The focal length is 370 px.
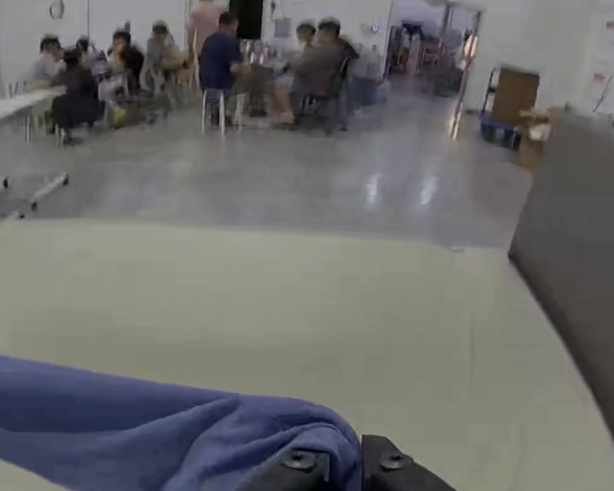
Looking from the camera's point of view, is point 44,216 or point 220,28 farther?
point 220,28

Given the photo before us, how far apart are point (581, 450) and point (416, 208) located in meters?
2.139

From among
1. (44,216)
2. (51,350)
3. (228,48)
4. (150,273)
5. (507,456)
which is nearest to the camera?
(507,456)

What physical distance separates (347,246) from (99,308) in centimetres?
66.5

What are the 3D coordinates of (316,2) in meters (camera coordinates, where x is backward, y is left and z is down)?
(-5.358, -0.065, -4.100)

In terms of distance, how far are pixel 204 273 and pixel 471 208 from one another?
2.327 meters

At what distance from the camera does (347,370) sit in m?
0.655

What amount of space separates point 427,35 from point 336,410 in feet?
22.138

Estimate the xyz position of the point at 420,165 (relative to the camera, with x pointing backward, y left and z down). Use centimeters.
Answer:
(-335.0, -106.5, -77.9)

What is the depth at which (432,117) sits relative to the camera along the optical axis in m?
5.512

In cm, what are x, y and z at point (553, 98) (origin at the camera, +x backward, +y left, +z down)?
(-592.4, -482.9, -310.5)

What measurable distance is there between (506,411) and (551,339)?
0.940ft

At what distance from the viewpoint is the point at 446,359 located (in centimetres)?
67.9

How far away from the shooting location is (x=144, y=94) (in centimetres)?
386.3

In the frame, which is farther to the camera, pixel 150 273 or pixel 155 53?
pixel 155 53

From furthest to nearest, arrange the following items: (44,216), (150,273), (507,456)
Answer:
(44,216) → (150,273) → (507,456)

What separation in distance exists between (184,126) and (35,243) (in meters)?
3.358

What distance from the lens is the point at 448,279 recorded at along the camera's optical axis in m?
0.921

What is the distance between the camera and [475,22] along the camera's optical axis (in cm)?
540.1

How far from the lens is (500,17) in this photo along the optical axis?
5253 mm

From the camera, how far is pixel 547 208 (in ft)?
2.783

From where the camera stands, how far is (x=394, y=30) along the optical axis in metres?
5.603
